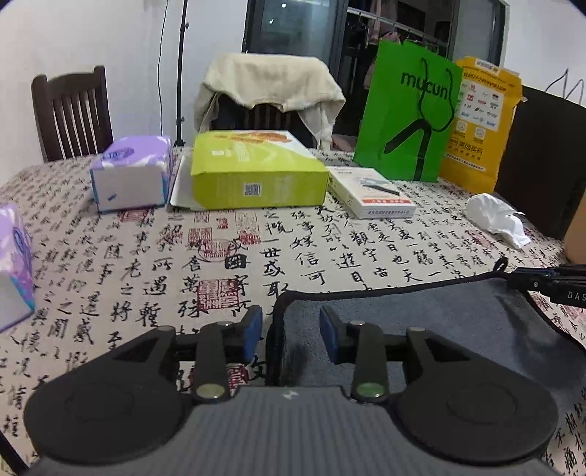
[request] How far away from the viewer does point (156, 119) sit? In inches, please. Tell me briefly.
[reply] In camera coordinates, point (156, 119) has a depth of 51.9 in.
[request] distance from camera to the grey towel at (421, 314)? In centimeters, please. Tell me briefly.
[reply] The grey towel at (421, 314) lies at roughly 21.4 cm from the camera.
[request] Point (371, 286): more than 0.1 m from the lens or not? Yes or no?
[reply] Yes
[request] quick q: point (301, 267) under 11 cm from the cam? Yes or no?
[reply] No
